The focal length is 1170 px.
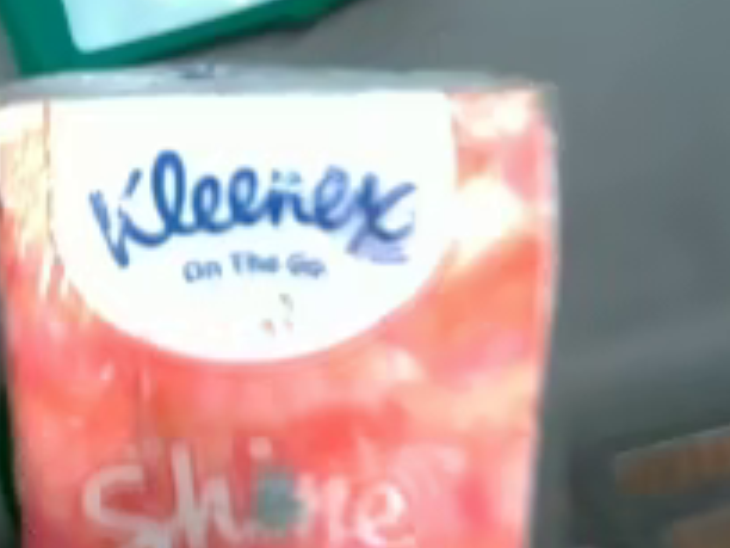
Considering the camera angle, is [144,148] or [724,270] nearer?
[144,148]

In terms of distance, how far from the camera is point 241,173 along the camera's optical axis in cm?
10.3

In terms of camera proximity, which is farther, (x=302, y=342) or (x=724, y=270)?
(x=724, y=270)

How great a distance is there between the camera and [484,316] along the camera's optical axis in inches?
4.36

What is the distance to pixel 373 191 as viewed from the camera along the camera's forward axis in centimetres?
10.5

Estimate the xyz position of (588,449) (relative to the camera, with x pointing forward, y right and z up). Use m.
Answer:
(0.216, 0.039, -0.031)

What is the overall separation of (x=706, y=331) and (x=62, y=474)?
15.4cm

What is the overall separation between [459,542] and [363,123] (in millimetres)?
42

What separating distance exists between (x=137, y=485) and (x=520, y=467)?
0.037 meters

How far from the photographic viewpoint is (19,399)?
0.351 ft

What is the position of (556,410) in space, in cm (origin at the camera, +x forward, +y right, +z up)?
(22.6, 3.4, -2.5)

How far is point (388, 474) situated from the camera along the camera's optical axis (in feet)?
0.371

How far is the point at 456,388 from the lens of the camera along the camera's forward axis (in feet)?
0.367

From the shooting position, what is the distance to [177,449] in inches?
4.30

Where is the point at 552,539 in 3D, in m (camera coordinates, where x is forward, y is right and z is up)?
(0.191, 0.029, -0.042)

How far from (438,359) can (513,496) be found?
0.054 ft

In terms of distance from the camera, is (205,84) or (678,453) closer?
(205,84)

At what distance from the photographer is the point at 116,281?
10.4 centimetres

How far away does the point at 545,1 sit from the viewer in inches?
8.43

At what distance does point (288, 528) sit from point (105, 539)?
1.8 cm

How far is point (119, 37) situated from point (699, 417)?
0.404 ft
